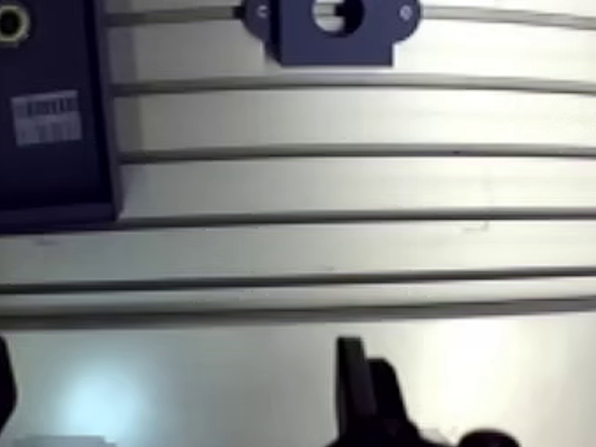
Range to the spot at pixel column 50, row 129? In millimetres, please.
457

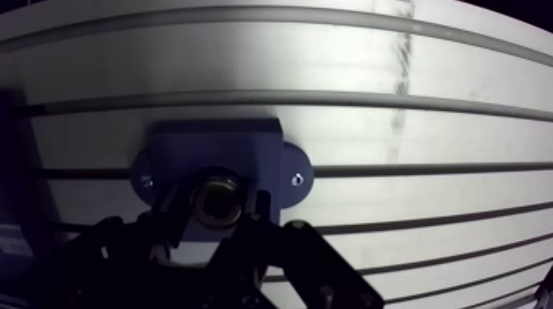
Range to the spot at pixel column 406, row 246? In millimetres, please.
248

